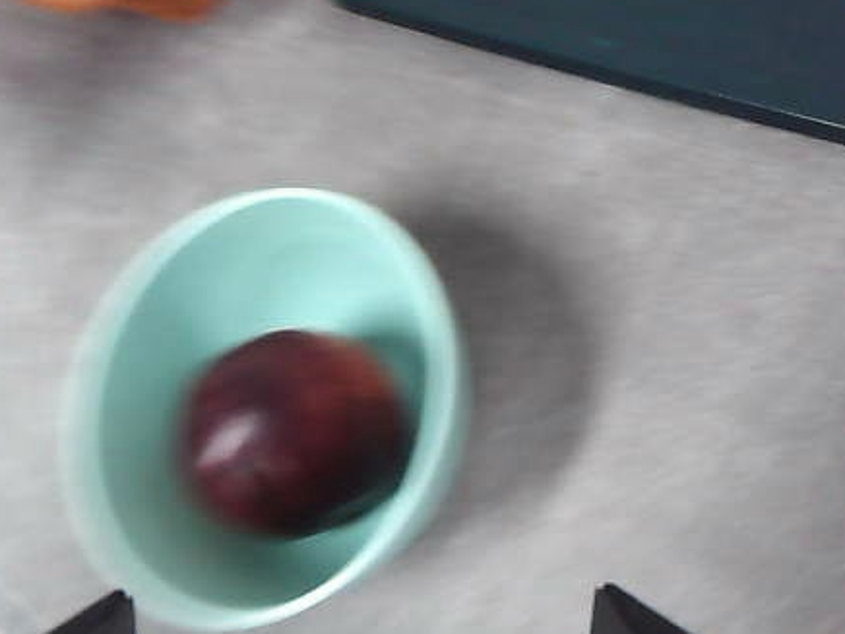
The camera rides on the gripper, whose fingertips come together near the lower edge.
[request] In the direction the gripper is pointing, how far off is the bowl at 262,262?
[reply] Approximately 6.8 inches.
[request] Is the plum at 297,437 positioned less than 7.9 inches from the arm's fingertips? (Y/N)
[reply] Y
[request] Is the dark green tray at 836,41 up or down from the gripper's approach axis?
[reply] Move up.
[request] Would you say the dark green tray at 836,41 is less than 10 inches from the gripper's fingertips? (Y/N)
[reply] Y
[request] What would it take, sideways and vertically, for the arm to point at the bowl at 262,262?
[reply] That's 1.3 inches left and 0.5 inches up.
